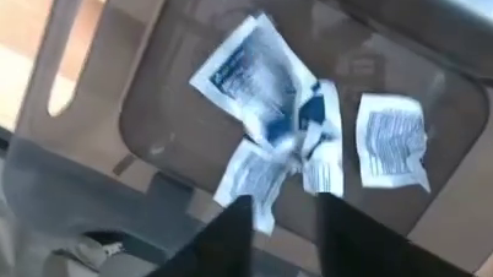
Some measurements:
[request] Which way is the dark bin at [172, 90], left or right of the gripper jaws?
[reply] left
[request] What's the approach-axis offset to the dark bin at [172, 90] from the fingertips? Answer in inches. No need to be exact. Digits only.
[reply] 4
